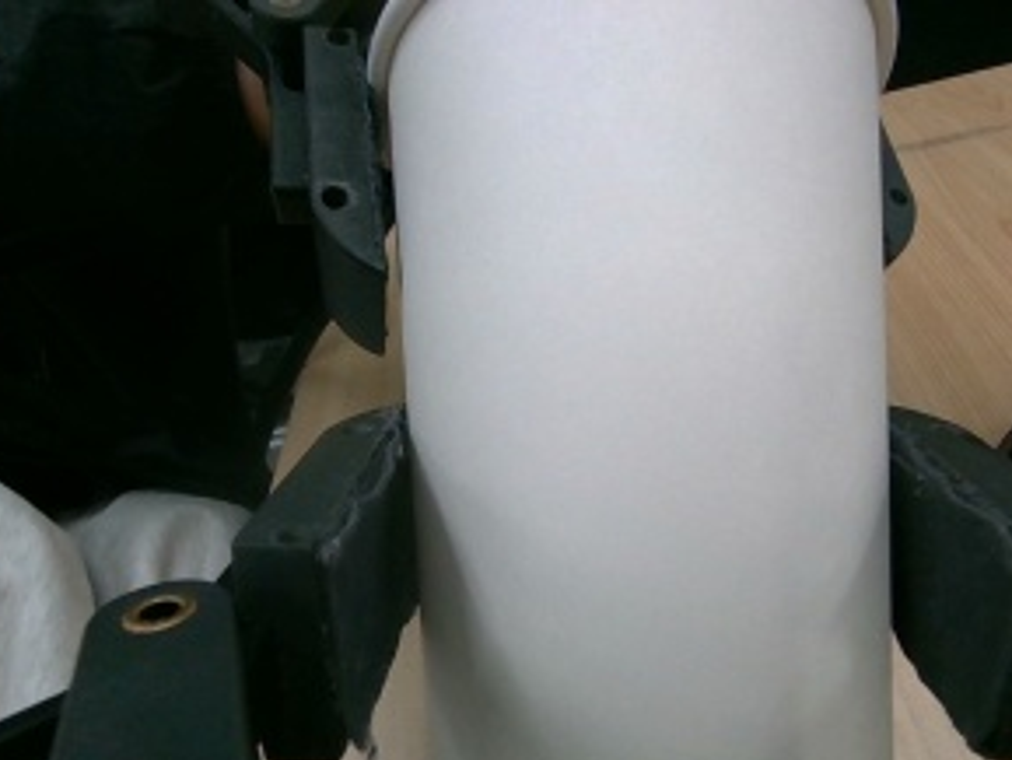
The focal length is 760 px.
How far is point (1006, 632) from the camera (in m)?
0.068
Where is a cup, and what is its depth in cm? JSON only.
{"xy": [653, 404], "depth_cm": 7.4}
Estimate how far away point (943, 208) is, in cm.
37.2
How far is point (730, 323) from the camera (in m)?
0.075
